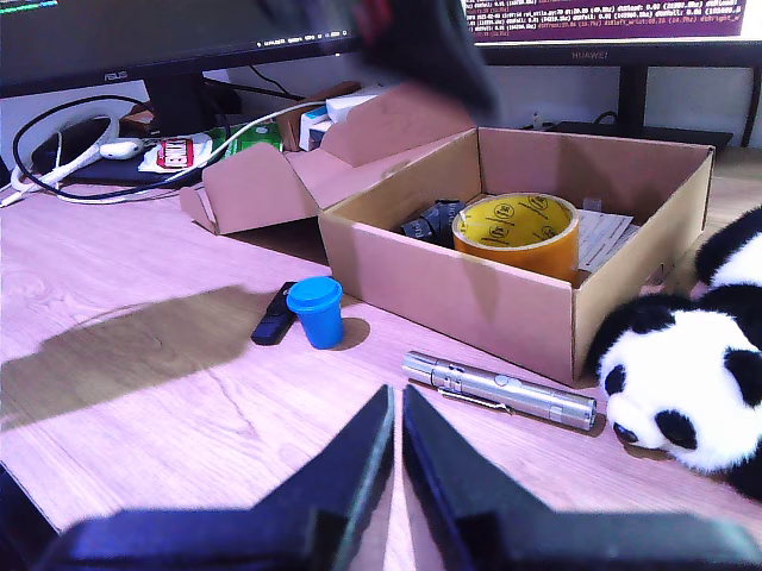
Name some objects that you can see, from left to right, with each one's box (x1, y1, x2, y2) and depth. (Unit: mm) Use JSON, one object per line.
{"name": "computer monitor", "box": [0, 0, 355, 134], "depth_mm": 700}
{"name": "cardboard box", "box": [180, 86, 473, 234], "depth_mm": 450}
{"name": "green packet", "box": [206, 121, 283, 158], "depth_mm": 742}
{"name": "black usb stick", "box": [251, 282, 296, 346], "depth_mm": 400}
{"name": "blue cup", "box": [287, 277, 344, 350], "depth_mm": 353}
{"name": "cardboard box", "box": [320, 128, 713, 385], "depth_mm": 292}
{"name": "silver flashlight", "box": [402, 351, 597, 431], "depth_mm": 304}
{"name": "yellow tape roll", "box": [452, 194, 580, 283], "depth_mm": 414}
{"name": "computer monitor", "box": [462, 0, 762, 146], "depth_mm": 440}
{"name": "panda plush toy", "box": [587, 207, 762, 501], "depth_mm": 238}

